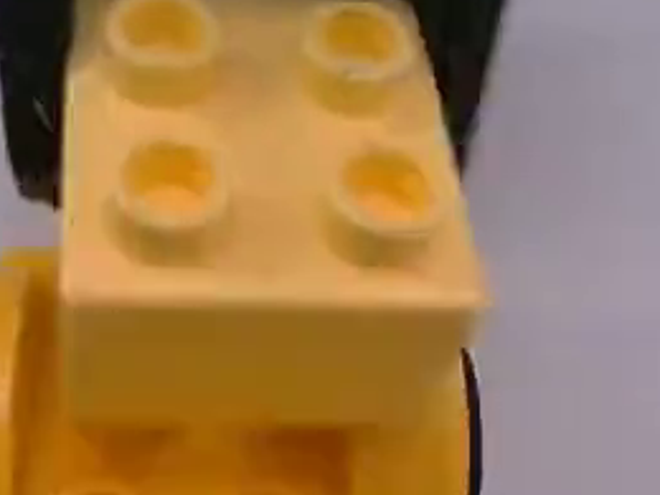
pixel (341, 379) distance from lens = 81 millimetres.
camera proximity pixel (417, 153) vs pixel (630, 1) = Pixel (417, 153).
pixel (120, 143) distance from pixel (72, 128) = 4 millimetres.
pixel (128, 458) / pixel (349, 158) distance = 35 millimetres.
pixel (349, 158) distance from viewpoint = 81 millimetres.
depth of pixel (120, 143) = 80 millimetres.
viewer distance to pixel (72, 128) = 81 millimetres.
